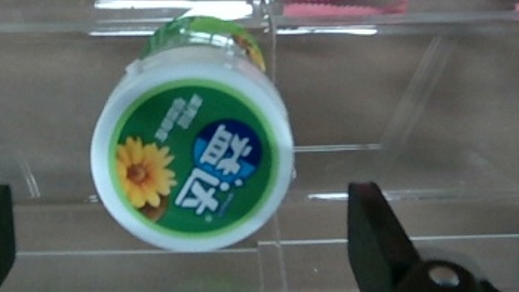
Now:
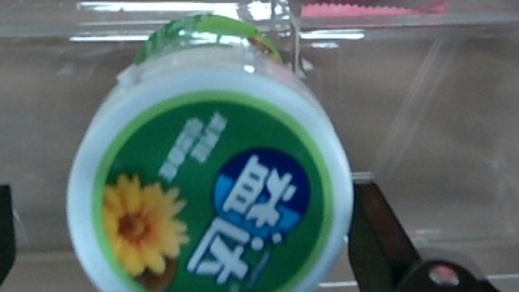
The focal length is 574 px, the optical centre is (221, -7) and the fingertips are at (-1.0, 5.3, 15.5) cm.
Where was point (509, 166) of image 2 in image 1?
[465, 138]
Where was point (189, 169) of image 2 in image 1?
[176, 133]
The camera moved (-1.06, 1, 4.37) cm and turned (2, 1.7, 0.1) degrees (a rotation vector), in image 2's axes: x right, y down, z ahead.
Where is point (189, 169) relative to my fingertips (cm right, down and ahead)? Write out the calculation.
Same point in image 1: (176, 133)
Lens distortion: small
With the camera's turn undone = (176, 133) rotated by (-2, -1.7, -0.1) degrees = (159, 155)
Parallax in x = 159 - 189 = -30 px
Pixels from centre = 159 - 221 = -62 px
Depth = (focal length × move right - pixels from centre × move ahead) / parallax = (574 × (-1.06) - (-62) × 4.37) / (-30) = (-608.44 - (-270.94)) / (-30) = -337.5 / (-30) = 11.2 cm
Right of the camera = (x - centre x) × depth / focal length = (189 - 221) × 11.2 / 574 = -0.6 cm
Down from the camera = (y - centre y) × depth / focal length = (169 - (-7)) × 11.2 / 574 = 3.4 cm
From the fingertips = (right, down, depth) - fingertips = (-0.6, 3.4, 11.2) - (-1.0, 5.3, 15.5) = (0.4, -1.9, -4.3) cm
Between the fingers? no
